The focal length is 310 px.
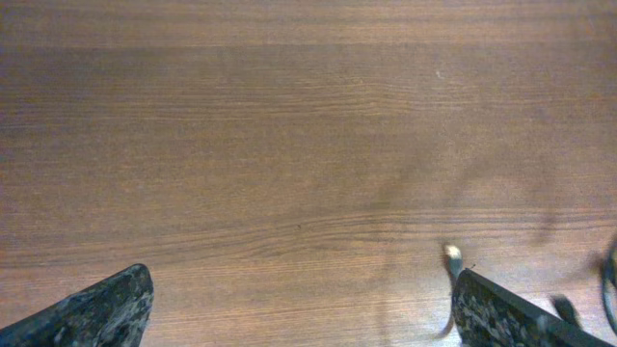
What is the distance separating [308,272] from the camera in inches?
14.24

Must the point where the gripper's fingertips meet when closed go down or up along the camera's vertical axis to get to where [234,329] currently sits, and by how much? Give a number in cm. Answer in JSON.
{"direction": "down", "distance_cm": 13.7}

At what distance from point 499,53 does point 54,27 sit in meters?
0.608

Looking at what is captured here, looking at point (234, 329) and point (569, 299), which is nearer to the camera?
point (234, 329)

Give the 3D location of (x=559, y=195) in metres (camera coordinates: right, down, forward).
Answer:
(0.331, 0.028, 0.410)

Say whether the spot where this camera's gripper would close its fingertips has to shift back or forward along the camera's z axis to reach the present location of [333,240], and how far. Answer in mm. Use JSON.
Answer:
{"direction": "forward", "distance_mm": 277}

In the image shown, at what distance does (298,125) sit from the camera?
400mm

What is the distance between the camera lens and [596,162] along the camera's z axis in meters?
0.425

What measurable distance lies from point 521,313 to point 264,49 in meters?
0.416

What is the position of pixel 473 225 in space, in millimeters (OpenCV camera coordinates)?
(207, 64, 391)

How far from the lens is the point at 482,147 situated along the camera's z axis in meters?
0.415

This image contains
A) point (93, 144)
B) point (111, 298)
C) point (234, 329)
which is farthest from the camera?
point (93, 144)

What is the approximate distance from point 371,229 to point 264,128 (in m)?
0.182

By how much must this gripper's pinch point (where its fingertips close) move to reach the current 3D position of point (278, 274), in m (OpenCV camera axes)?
(-0.035, 0.081, 0.263)

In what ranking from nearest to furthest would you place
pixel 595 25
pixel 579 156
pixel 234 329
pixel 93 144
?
1. pixel 234 329
2. pixel 93 144
3. pixel 579 156
4. pixel 595 25

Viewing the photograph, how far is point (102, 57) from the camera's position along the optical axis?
39.7cm

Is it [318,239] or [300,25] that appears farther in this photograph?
[300,25]

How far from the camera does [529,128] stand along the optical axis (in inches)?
16.85

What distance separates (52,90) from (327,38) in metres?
0.356

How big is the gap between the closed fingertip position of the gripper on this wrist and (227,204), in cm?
29.2

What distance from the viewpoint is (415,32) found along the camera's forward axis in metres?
0.446

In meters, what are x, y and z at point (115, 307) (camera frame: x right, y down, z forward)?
(-0.047, 0.032, 0.075)

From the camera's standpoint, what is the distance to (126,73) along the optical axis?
39.5 cm

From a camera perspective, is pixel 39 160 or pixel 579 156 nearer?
pixel 39 160

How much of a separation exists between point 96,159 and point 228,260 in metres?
0.199

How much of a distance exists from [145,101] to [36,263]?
216mm

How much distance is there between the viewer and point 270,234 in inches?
14.45
